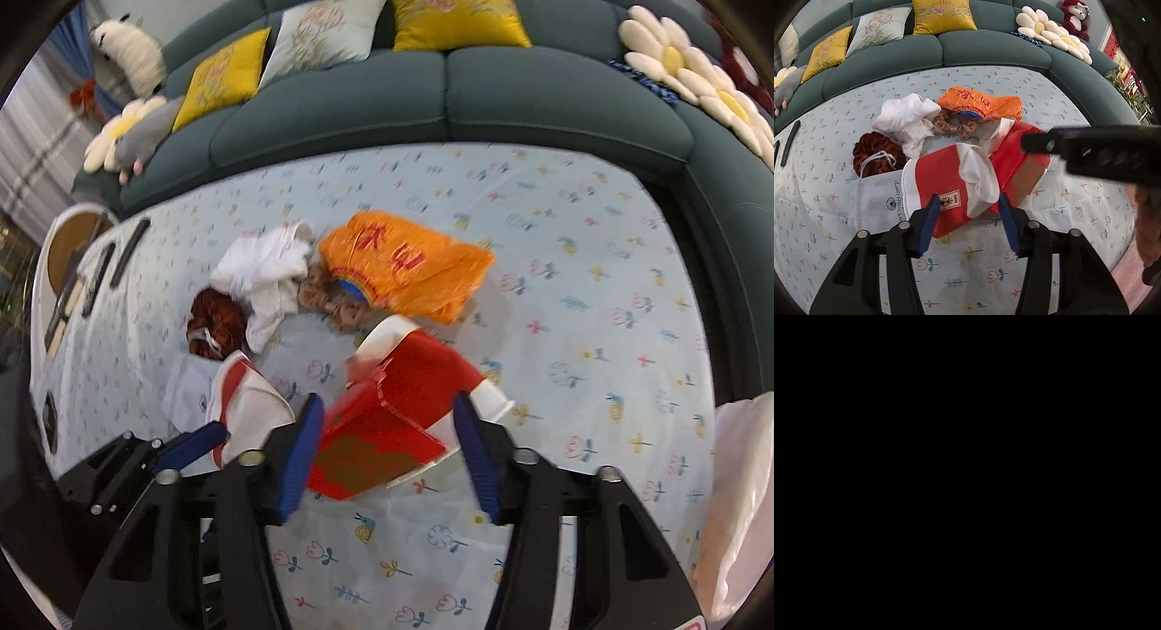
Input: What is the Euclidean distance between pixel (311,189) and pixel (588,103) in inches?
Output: About 26.1 inches, straight-line.
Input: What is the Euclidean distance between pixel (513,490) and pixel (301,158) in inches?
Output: About 33.3 inches, straight-line.
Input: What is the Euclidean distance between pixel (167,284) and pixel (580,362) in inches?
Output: About 17.9 inches, straight-line.
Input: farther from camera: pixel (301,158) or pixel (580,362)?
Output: pixel (301,158)
